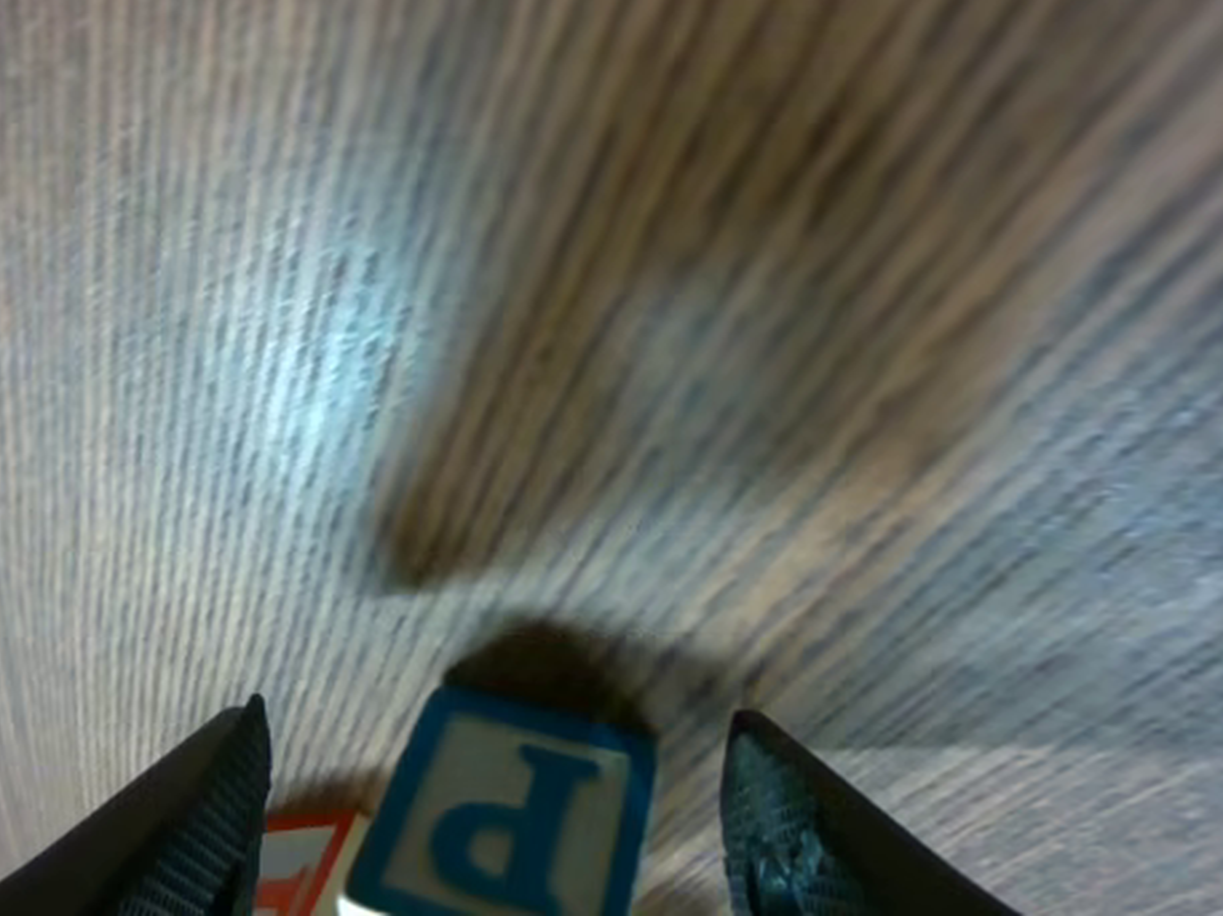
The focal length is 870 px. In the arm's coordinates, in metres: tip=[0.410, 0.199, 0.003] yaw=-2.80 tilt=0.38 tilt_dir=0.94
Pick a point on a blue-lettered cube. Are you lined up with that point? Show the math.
Blue-lettered cube: pixel (507, 834)
Going straight down, the gripper lands at: (525, 664)
Offset right in the image ≈ 0.003 m
Offset up in the image ≈ -0.009 m
Image right, in the arm's axes = (cos(yaw), sin(yaw)) = (cos(-2.80), sin(-2.80)) = (-0.942, -0.335)
Image up, in the arm's axes = (-sin(yaw), cos(yaw)) = (0.335, -0.942)
Move = offset right · image right + offset up · image up = 0.003 · (-0.942, -0.335) + (-0.009) · (0.335, -0.942) = (-0.006, 0.007) m
New position = tip + move = (0.410, 0.199) + (-0.006, 0.007) = (0.404, 0.206) m
Length of the move = √((-0.006)² + 0.007²) = 0.009 m
Lined up (within 0.02 m)? 0.009 < 0.02, so yes
